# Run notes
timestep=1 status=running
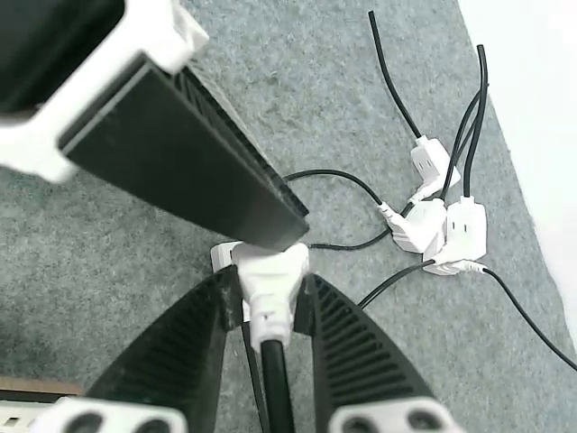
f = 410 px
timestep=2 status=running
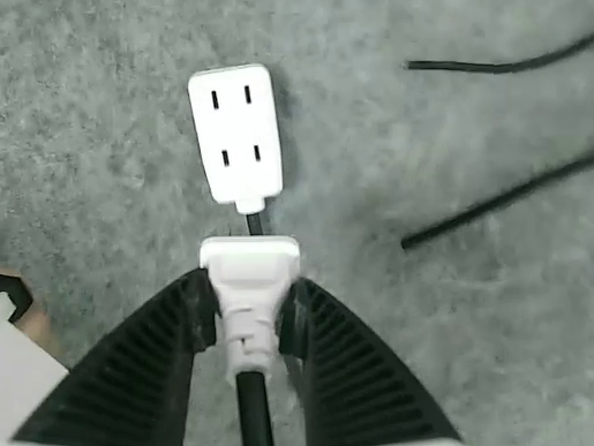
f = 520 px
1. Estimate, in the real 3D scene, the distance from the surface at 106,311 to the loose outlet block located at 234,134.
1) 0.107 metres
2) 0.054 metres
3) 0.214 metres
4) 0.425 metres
1
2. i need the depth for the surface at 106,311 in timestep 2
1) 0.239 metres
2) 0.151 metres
1
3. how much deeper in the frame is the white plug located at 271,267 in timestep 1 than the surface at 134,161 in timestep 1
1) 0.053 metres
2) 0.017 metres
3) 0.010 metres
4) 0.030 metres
1
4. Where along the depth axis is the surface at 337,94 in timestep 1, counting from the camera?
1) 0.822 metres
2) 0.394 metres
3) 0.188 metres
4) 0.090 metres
2
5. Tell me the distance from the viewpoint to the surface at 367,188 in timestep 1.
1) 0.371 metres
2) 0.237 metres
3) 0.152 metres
1
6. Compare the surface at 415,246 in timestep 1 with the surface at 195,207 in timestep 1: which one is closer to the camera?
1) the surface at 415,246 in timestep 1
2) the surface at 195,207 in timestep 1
2
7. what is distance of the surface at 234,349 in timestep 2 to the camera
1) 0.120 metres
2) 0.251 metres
1
